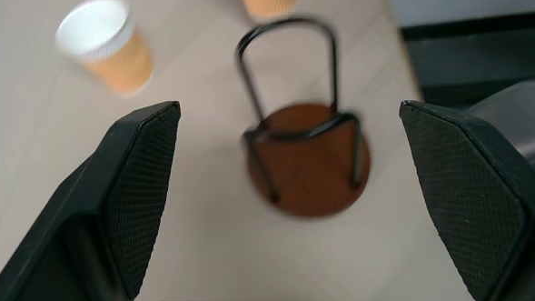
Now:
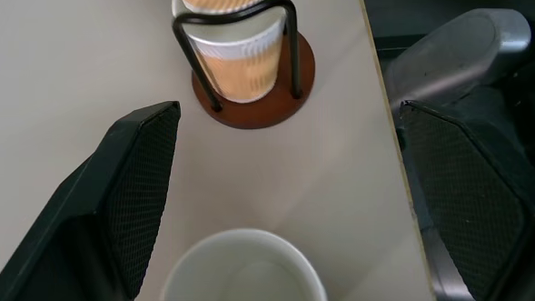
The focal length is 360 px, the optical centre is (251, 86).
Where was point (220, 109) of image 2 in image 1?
[277, 198]
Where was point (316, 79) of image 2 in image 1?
[372, 164]
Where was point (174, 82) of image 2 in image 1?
[229, 166]
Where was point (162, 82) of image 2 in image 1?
[217, 166]
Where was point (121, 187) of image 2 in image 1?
on the gripper
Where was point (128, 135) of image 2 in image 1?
on the gripper
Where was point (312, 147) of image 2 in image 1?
[373, 240]
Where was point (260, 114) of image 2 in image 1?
[317, 202]
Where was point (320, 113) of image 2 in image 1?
[378, 201]
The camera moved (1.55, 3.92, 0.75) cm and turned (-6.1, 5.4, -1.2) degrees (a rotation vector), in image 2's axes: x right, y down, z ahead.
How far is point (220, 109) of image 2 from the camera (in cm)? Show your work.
Match in image 1: (277, 198)
Lens distortion: small
Without the rotation = (277, 198) rotated by (6.1, -5.4, 1.2) degrees = (241, 157)
Disparity in y = 157 - 109 = 48 px
Pixels from centre = 157 - 86 = 71 px
Depth = (focal length * move down - pixels from centre * move ahead) / disparity = (360 * 3.92 - 71 * 0.75) / 48 = (1411.2 - 53.25) / 48 = 1357.95 / 48 = 28.3 cm
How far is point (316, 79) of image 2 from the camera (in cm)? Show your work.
Match in image 1: (372, 164)
Lens distortion: small
Without the rotation = (372, 164) rotated by (6.1, -5.4, 1.2) degrees = (332, 125)
Disparity in y = 125 - 79 = 46 px
Pixels from centre = 125 - 86 = 39 px
Depth = (focal length * move down - pixels from centre * move ahead) / disparity = (360 * 3.92 - 39 * 0.75) / 46 = (1411.2 - 29.25) / 46 = 1381.95 / 46 = 30.0 cm
